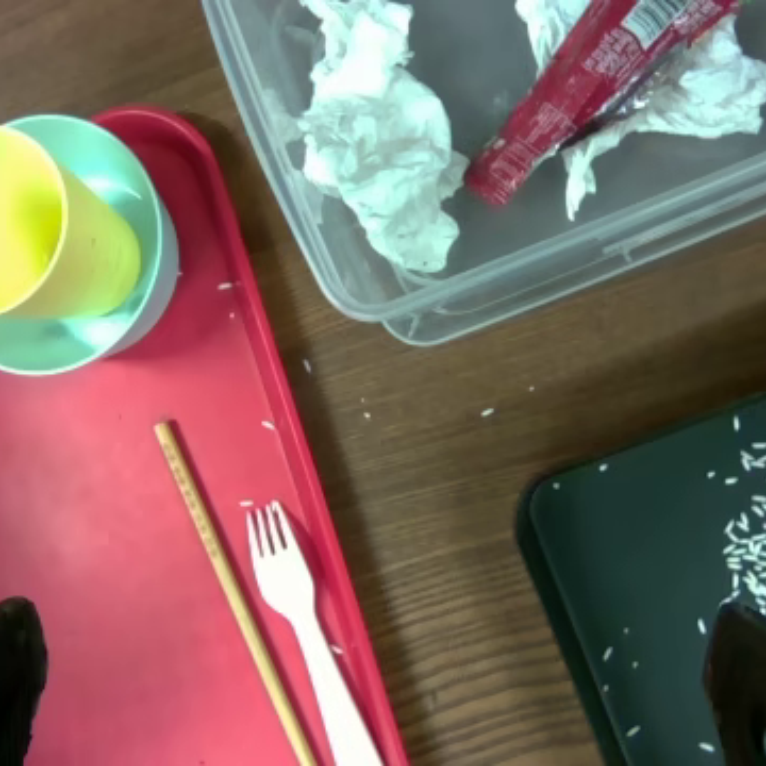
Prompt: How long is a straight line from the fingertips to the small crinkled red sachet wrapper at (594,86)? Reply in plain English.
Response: Distance from the fingertips to the small crinkled red sachet wrapper at (594,86): 0.269 metres.

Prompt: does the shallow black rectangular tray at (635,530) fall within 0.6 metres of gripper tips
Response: Yes

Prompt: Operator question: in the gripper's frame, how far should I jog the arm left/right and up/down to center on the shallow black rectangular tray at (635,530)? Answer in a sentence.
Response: Aligning the claw with the shallow black rectangular tray at (635,530) in the gripper's own frame takes 0.117 metres to the right and 0.120 metres down.

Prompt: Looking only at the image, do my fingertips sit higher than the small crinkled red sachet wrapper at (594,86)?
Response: No.

